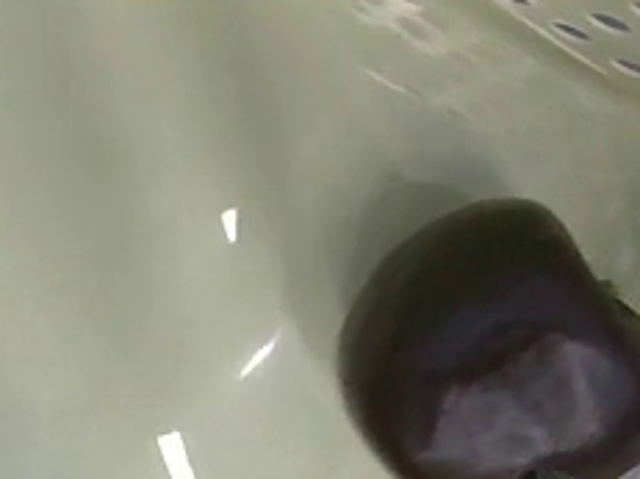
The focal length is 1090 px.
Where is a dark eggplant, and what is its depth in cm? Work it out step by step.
Position in the image: (491, 361)
Edges: (389, 465), (602, 284)
Size in the image = sqrt((602 - 389)^2 + (465 - 284)^2) = 280 px
Real size ≈ 5.1 cm
Distance = focal length * real size / size in the image = 1090 * 5.1 / 280 = 19.9 cm
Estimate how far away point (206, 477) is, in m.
0.248
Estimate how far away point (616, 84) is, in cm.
23.1
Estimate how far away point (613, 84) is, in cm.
23.2
